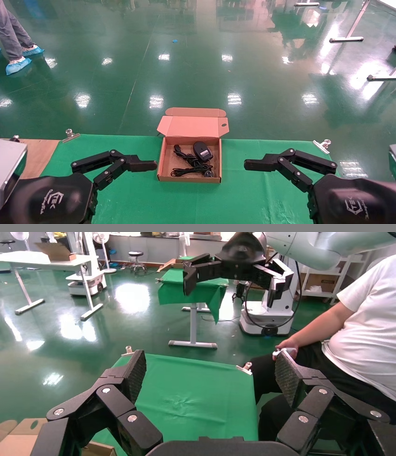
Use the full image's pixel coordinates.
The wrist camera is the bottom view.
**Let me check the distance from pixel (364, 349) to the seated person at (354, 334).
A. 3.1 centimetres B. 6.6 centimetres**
B.

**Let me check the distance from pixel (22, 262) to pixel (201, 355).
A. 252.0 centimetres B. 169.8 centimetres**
A.

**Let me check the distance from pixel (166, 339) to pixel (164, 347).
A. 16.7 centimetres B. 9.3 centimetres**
A.

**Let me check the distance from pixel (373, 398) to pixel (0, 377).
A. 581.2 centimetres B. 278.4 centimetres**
B.

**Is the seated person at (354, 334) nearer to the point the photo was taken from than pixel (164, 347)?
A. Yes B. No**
A.

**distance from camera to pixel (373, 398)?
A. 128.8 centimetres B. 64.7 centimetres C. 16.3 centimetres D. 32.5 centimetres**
B.

